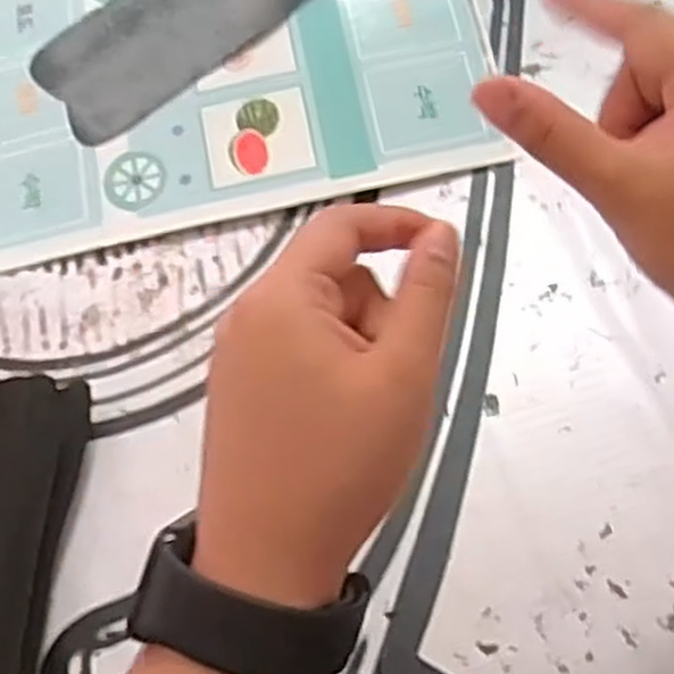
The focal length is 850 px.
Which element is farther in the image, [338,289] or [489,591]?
[489,591]

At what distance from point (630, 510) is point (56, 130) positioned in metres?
0.430

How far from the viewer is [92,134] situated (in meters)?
0.573

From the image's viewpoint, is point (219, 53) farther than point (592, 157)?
Yes

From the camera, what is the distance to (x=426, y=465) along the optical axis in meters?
0.434

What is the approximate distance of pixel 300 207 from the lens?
0.547m

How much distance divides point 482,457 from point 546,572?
0.210 feet

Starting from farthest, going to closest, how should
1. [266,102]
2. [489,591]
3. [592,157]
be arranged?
1. [266,102]
2. [489,591]
3. [592,157]

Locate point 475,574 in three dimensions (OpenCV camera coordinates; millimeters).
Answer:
(65, 108, 401)

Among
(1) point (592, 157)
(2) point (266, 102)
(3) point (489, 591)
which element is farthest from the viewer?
(2) point (266, 102)

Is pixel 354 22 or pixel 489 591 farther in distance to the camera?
pixel 354 22

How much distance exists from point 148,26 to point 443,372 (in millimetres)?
323

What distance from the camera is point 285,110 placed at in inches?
21.96

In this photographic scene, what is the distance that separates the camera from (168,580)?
0.803 feet

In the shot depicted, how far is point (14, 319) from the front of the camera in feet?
1.754

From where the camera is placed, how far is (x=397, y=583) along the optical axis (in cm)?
40.5

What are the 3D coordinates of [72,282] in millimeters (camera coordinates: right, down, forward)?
(-161, -35, 545)

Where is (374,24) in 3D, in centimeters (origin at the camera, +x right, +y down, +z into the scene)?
(2.5, -21.4, 56.7)

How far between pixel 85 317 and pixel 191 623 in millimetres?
321

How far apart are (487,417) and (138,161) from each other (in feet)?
0.935

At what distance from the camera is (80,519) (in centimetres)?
45.2

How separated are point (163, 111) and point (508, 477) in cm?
33.0

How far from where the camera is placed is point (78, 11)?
1.999 ft
